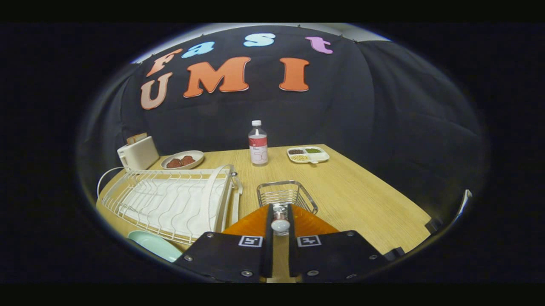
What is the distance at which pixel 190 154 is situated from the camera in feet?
1.819

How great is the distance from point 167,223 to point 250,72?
69.2cm

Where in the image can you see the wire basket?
[286, 196]

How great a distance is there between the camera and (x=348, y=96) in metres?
0.600

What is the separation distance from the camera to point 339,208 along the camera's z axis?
0.266 meters

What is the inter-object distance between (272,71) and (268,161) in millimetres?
468

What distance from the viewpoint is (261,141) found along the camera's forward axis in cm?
44.2

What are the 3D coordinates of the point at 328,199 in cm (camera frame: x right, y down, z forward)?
(12.5, 11.2, 29.9)

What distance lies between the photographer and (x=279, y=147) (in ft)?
2.274

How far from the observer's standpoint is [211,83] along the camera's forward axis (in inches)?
19.91

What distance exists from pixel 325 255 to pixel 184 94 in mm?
776

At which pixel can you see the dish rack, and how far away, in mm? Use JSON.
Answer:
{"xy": [170, 202], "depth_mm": 269}

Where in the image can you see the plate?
[156, 245]

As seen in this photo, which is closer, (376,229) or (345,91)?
(376,229)

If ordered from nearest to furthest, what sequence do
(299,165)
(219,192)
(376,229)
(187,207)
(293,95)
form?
(376,229) → (187,207) → (219,192) → (299,165) → (293,95)

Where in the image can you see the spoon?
(280, 224)

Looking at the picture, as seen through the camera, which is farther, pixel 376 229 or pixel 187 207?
pixel 187 207

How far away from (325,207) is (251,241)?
24.9 centimetres

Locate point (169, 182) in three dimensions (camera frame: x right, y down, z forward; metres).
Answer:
(-0.356, 0.090, 0.361)

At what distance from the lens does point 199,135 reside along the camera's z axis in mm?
612

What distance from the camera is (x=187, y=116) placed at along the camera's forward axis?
0.558 metres
